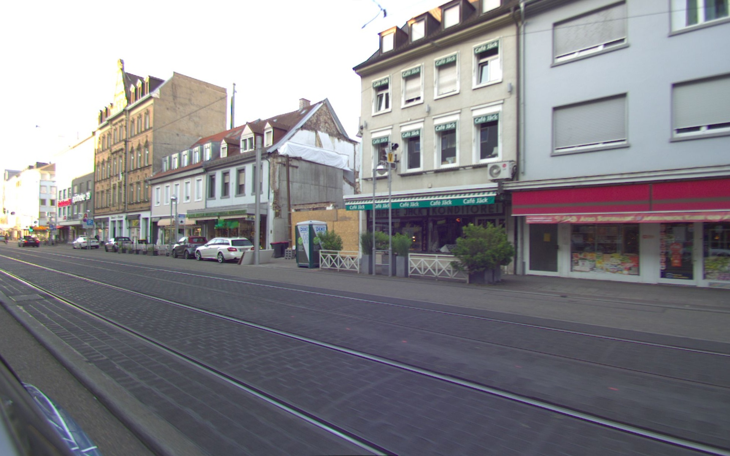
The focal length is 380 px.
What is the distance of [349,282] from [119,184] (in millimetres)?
45774

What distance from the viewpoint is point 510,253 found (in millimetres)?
12625

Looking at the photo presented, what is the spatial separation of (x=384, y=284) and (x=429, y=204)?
4878 mm

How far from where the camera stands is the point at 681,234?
12041 mm

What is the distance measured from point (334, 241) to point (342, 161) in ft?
48.0

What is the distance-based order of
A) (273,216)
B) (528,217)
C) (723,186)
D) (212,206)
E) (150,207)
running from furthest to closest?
(150,207)
(212,206)
(273,216)
(528,217)
(723,186)

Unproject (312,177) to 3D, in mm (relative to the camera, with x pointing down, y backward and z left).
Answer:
(-3656, -29102, 3608)

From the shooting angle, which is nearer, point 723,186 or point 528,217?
point 723,186

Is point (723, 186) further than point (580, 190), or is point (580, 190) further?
point (580, 190)

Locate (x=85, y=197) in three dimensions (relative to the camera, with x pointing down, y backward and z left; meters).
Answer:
(-4.29, -57.80, 41.70)

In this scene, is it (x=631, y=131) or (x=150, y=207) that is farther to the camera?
(x=150, y=207)

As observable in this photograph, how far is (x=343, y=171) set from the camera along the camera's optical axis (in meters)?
32.2

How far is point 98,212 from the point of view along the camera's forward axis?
5378cm

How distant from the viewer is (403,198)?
1724 cm

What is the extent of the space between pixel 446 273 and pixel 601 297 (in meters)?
6.63

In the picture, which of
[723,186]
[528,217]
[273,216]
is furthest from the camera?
[273,216]

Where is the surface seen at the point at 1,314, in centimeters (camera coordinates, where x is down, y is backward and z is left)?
(159, -704, 664)

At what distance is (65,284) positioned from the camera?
11.0m

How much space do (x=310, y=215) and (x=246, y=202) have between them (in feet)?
24.7

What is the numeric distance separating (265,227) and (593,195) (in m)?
21.5

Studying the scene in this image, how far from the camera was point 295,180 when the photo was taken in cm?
2783

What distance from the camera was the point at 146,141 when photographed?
42313 mm

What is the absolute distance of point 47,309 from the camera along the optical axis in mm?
7133
